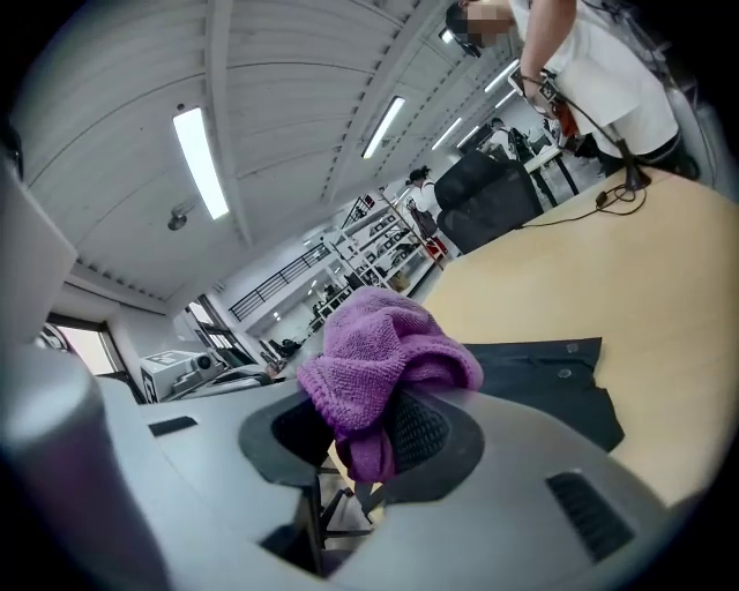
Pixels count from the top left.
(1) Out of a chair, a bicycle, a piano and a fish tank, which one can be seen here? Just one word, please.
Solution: Chair.
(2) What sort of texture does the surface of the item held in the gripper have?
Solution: It has a fuzzy, nubbly texture like terry or microfibre.
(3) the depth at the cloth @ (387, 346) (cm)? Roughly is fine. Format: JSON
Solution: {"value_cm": 9}
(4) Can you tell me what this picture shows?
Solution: A gripper is holding up a bunched piece of fabric beside a wooden table in a large workshop-like room with people, shelves and ceiling lights.
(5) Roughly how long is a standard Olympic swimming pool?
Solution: 50 metres.
